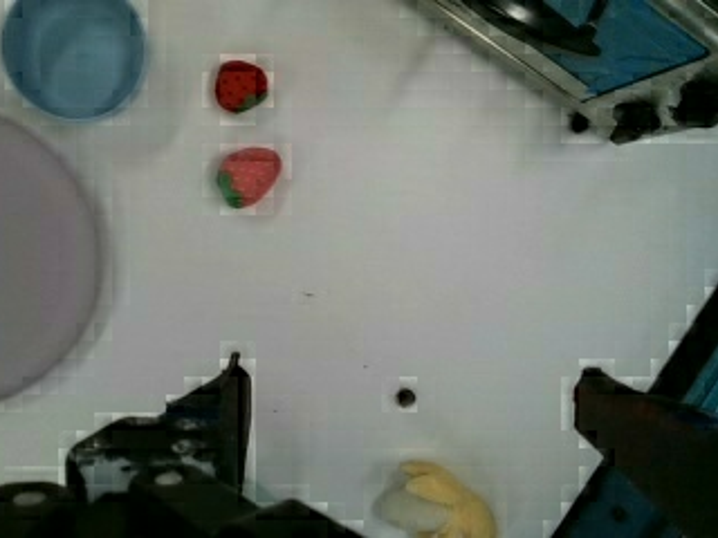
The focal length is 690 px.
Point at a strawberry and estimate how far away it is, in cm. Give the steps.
Position in the image: (243, 79)
Opposite edges: (216, 87), (268, 87)
Span in pixels = 268 - 216 = 52 px
Real span ≈ 4.3 cm
Distance from the camera = focal length × real span / span in pixels = 690 × 4.3 / 52 = 57.1 cm
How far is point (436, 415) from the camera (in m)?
0.577
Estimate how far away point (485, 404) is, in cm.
57.4
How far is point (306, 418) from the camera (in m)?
0.582
